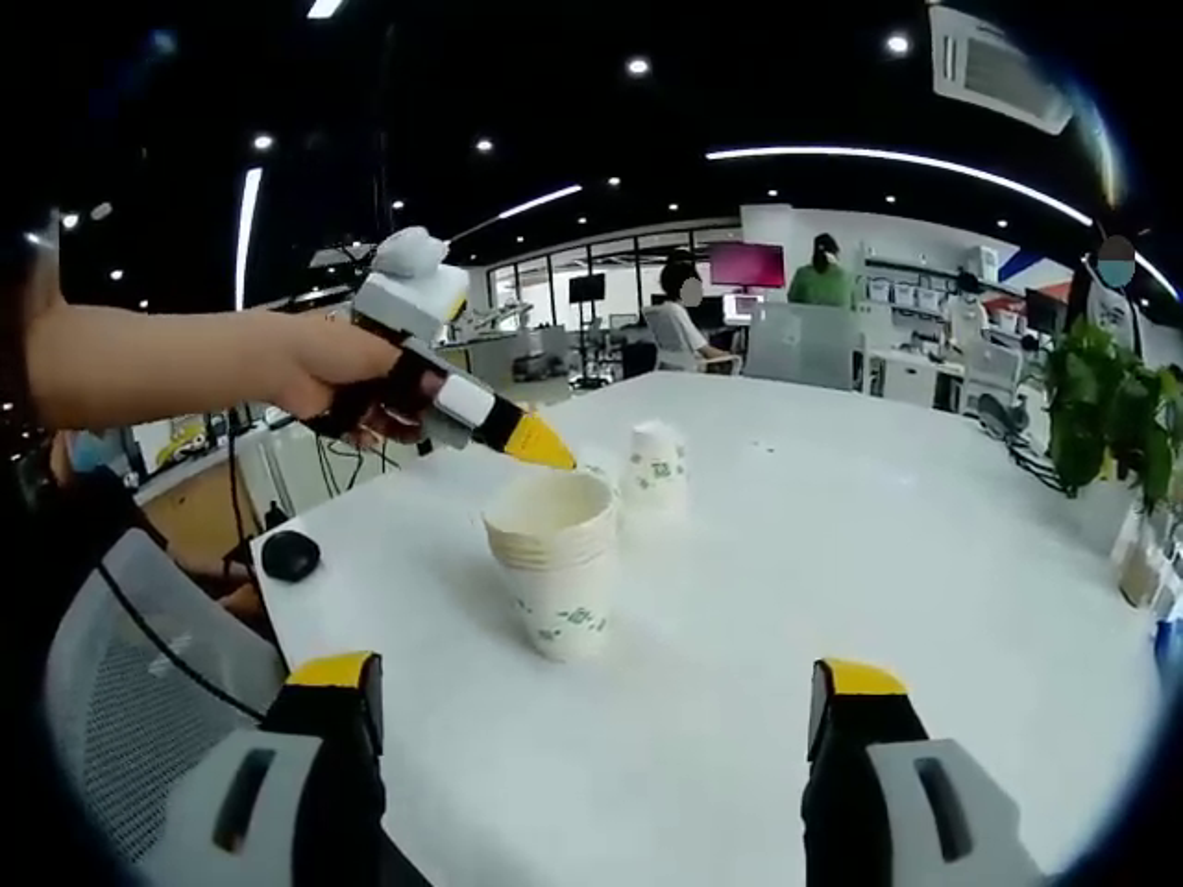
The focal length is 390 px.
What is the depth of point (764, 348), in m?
1.433
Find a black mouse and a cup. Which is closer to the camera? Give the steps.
Black mouse: pixel (289, 553), depth ≈ 32.6 cm
Cup: pixel (568, 568), depth ≈ 19.2 cm
Compare the depths: 19.2 < 32.6
Closer to the camera: cup
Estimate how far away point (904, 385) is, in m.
1.939
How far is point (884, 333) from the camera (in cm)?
213.0
